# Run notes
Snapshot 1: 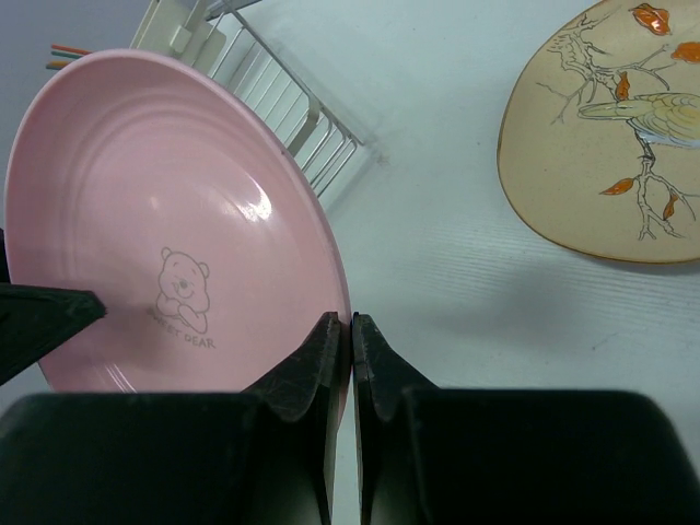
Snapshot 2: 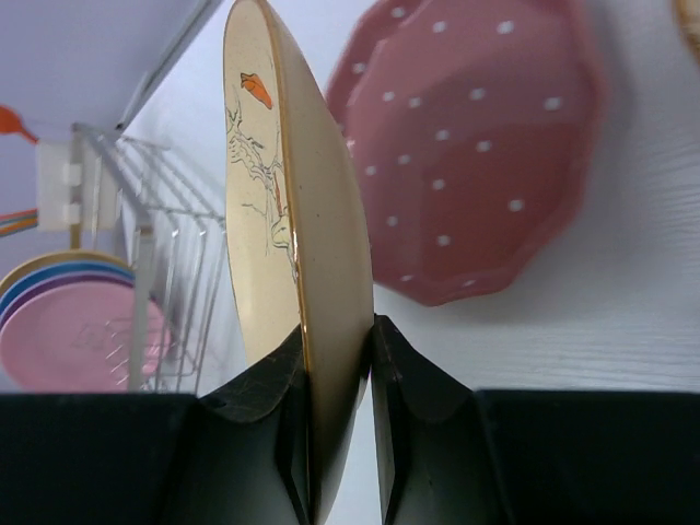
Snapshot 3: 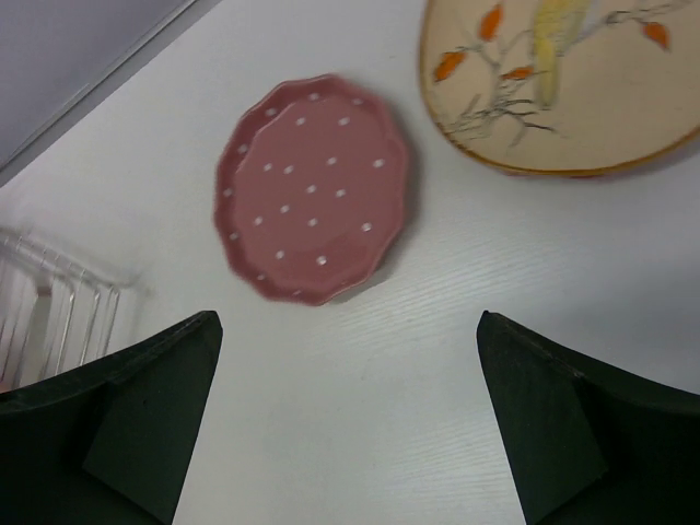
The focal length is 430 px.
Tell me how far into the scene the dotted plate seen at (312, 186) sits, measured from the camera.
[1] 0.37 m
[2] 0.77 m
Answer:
[1]
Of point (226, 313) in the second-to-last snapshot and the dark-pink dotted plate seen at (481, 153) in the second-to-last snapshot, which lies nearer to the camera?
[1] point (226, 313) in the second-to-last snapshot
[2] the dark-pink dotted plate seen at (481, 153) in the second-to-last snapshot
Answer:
[2]
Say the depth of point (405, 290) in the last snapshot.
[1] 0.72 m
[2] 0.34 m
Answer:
[2]
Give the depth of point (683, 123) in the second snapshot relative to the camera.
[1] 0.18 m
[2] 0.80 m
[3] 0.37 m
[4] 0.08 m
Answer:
[1]
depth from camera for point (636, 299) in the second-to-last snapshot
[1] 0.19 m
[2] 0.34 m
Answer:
[1]
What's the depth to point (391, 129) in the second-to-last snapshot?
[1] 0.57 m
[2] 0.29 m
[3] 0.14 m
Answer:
[2]
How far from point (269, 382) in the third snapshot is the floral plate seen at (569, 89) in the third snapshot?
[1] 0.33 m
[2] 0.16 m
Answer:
[1]
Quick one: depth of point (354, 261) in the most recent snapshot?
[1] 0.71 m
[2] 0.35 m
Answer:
[2]
